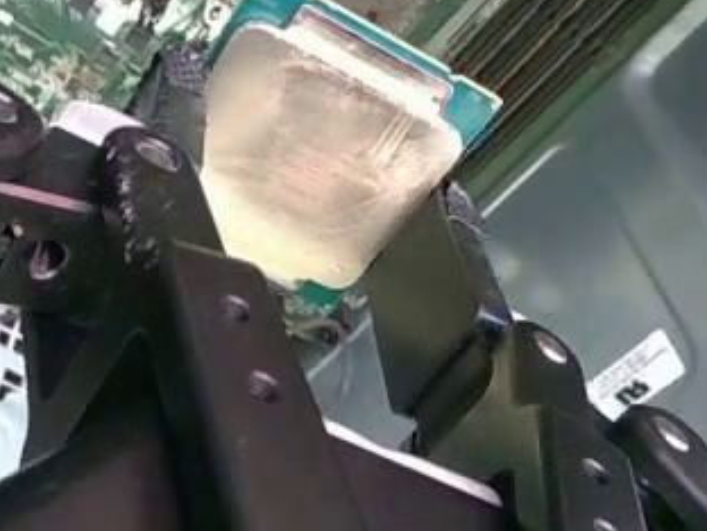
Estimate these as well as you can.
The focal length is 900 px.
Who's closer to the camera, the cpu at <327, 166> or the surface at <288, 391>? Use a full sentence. Of the cpu at <327, 166> and the surface at <288, 391>, the shallower in depth is the surface at <288, 391>.
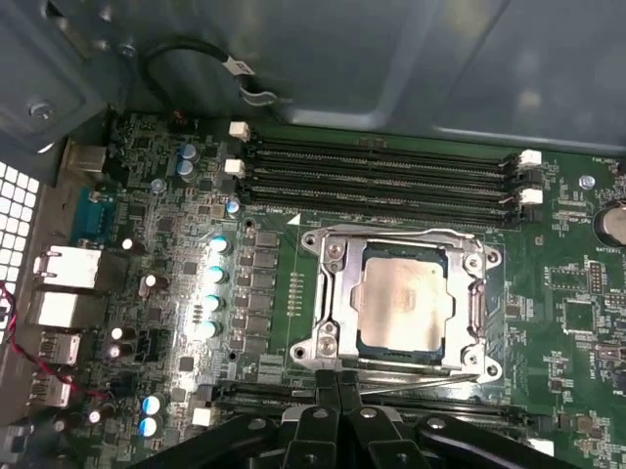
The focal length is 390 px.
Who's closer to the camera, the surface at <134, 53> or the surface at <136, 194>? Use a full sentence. Of the surface at <134, 53> and the surface at <136, 194>, the shallower in depth is the surface at <134, 53>.
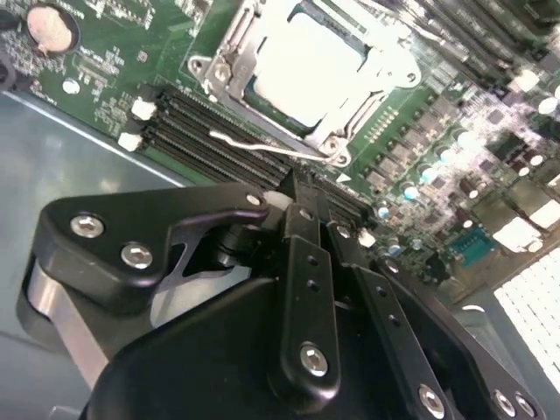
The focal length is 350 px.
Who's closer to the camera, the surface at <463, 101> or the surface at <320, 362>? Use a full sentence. Of the surface at <463, 101> and the surface at <320, 362>, the shallower in depth is the surface at <320, 362>.
